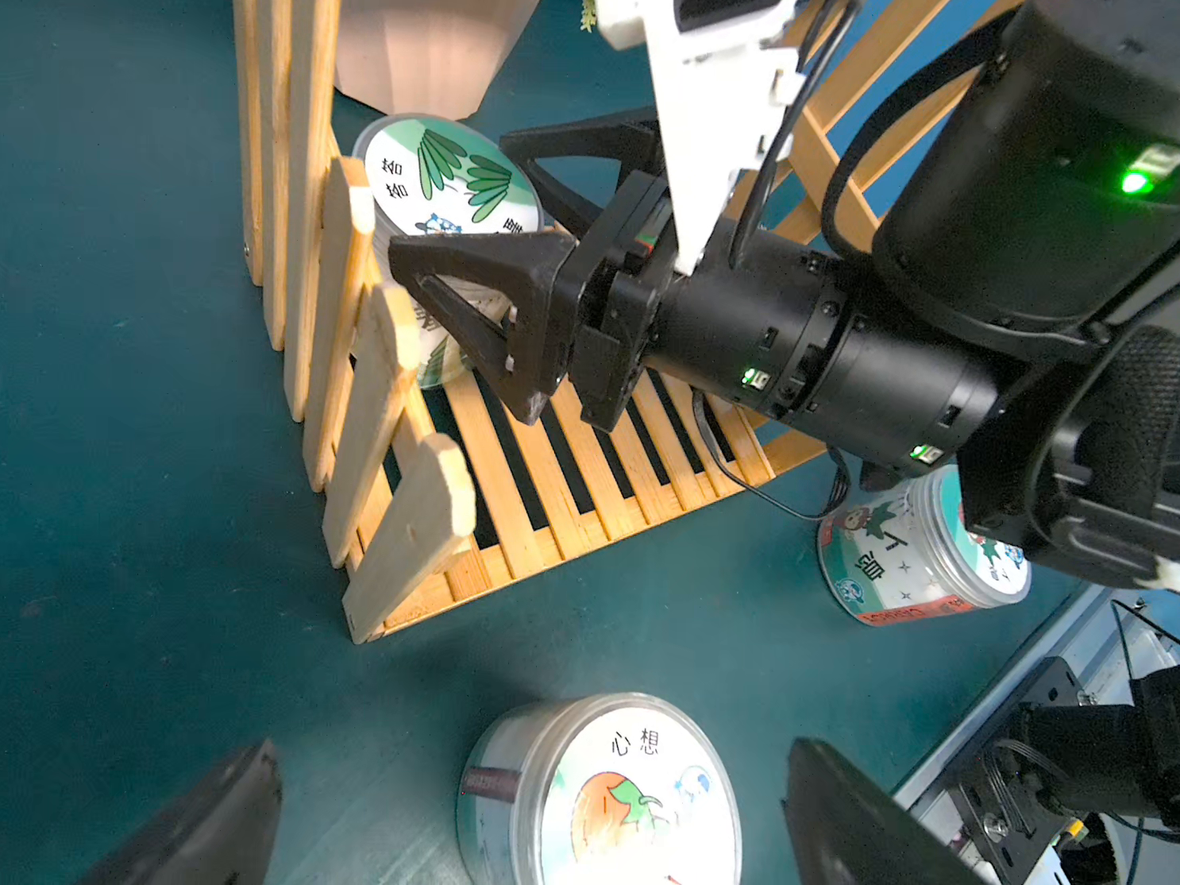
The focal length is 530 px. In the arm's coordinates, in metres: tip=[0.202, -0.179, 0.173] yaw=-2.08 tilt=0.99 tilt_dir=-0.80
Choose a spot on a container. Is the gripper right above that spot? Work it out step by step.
Container: pixel (597, 794)
Where the gripper would land: (380, 742)
Offset right in the picture: about 0.059 m
Offset up in the picture: about -0.014 m
Picture right, in the arm's axes = (cos(yaw), sin(yaw)) = (cos(-2.08), sin(-2.08)) = (-0.487, -0.873)
Picture up, in the arm's axes = (-sin(yaw), cos(yaw)) = (0.873, -0.487)
Move = offset right * picture right + offset up * picture up = 0.059 * (-0.487, -0.873) + (-0.014) * (0.873, -0.487) = (-0.041, -0.045) m
Goal = tip + move = (0.202, -0.179) + (-0.041, -0.045) = (0.161, -0.224) m
Distance to move = sqrt((-0.041)^2 + (-0.045)^2) = 0.061 m
Lined up (within 0.02 m)? 0.061 >= 0.02, so no
